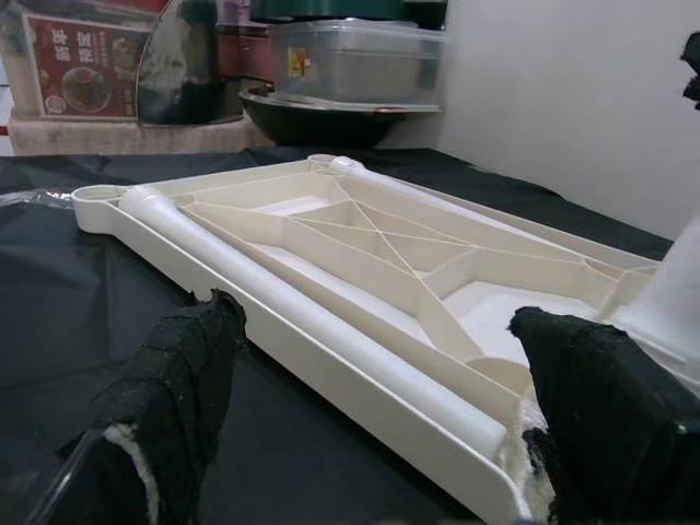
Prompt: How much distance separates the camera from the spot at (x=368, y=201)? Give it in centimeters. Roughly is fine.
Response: approx. 53 centimeters

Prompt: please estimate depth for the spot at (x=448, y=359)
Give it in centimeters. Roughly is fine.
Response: approx. 24 centimeters

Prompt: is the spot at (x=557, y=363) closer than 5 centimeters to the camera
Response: no

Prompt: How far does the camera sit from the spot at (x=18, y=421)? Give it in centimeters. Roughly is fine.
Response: approx. 23 centimeters

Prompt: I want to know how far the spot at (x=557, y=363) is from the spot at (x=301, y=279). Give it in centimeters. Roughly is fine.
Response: approx. 24 centimeters

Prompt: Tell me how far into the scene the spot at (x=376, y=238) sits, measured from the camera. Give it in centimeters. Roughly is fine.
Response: approx. 41 centimeters

